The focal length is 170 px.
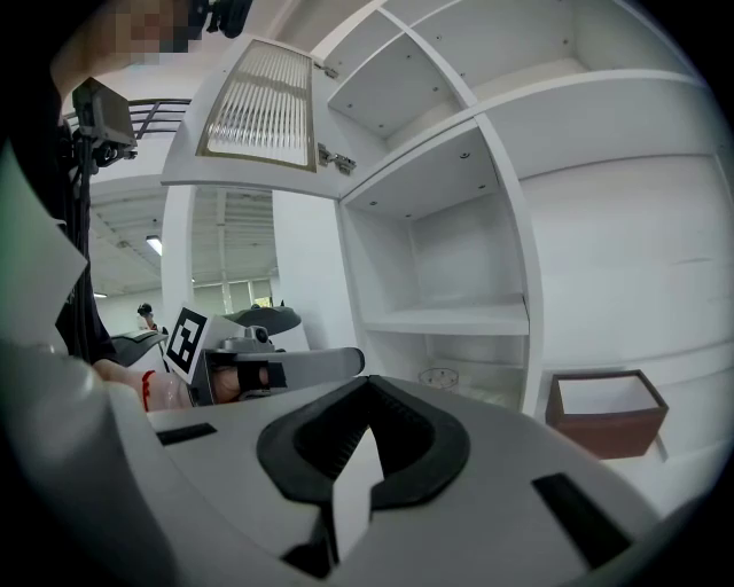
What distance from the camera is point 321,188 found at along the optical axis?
28.9 centimetres

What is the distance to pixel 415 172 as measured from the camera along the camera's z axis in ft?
0.765

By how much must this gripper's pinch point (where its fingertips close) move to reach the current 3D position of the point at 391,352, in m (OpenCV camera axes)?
(0.056, 0.077, 0.263)

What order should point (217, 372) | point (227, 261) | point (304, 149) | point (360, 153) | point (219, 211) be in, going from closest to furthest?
point (217, 372)
point (304, 149)
point (360, 153)
point (219, 211)
point (227, 261)

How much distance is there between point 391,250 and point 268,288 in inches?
214.91

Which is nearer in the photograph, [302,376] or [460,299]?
[302,376]

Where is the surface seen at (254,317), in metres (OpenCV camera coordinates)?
(-0.494, 0.100, 0.661)

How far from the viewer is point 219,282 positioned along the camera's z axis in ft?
12.648

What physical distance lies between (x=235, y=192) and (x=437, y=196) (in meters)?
2.351

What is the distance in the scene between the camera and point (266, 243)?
10.674 ft

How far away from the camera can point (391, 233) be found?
40.5 centimetres

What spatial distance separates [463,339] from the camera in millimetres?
419

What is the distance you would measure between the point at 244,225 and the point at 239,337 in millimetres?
3123

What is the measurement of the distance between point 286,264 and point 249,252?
9.600ft

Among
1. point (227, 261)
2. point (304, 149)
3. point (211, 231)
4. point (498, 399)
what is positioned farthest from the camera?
point (227, 261)

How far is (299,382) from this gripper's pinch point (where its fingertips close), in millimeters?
51

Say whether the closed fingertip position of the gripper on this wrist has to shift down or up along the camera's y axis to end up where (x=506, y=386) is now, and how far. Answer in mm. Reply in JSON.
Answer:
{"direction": "down", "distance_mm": 174}

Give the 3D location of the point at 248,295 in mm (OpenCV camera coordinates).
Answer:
(-3523, 45, 4457)

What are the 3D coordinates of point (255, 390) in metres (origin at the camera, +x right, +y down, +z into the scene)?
(-0.095, 0.081, 0.118)

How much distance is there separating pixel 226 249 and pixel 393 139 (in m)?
3.809

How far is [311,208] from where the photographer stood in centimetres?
91.8

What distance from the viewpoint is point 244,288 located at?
4.396m

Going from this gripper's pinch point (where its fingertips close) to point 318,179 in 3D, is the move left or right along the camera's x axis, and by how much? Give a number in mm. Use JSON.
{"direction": "left", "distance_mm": 89}

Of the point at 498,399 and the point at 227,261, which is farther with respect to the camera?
the point at 227,261

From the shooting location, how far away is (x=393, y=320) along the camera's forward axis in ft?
0.953

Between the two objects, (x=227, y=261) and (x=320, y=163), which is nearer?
(x=320, y=163)

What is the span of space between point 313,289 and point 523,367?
99.0 cm
